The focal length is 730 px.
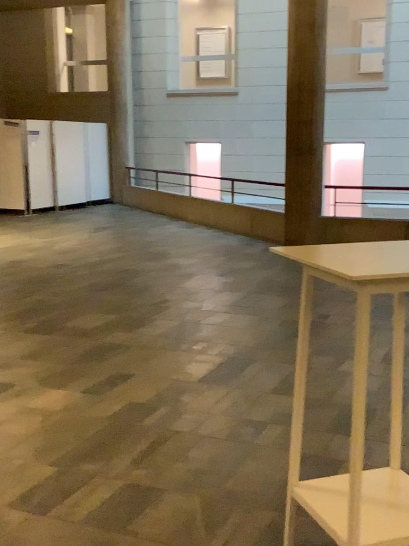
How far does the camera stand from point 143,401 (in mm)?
4379

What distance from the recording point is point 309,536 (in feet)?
9.18

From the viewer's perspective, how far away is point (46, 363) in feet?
16.5

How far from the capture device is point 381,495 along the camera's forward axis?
2603 mm

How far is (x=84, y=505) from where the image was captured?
3175mm

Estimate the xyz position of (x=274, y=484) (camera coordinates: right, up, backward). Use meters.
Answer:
(0.32, -0.97, -3.37)

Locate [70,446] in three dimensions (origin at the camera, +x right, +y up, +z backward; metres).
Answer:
(-0.68, -0.88, -3.78)

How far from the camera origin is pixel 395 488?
267 centimetres

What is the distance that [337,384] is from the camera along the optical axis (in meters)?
4.56

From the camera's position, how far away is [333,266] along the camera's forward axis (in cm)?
232

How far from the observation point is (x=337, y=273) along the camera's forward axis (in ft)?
7.53
